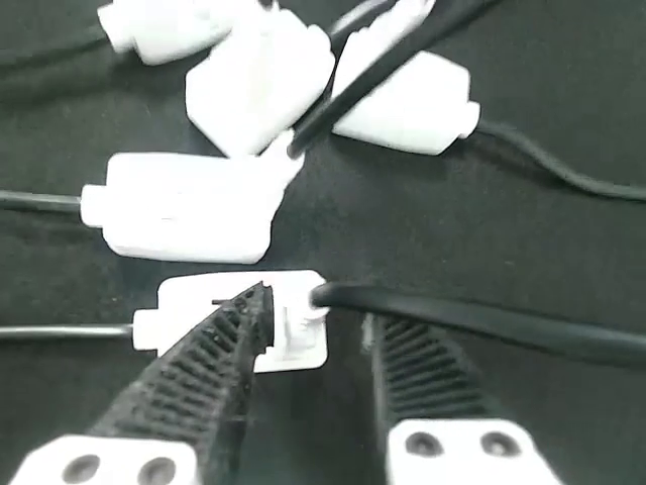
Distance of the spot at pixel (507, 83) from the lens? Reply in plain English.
The spot at pixel (507, 83) sits about 20.0 cm away.

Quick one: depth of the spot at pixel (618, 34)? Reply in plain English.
Its depth is about 22.2 cm.

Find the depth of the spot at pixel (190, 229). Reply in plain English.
The camera is 13.7 cm from the spot at pixel (190, 229).

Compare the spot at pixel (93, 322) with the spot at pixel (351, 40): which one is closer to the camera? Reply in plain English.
The spot at pixel (93, 322).

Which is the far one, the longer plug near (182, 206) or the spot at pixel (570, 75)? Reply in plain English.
Probably the spot at pixel (570, 75).

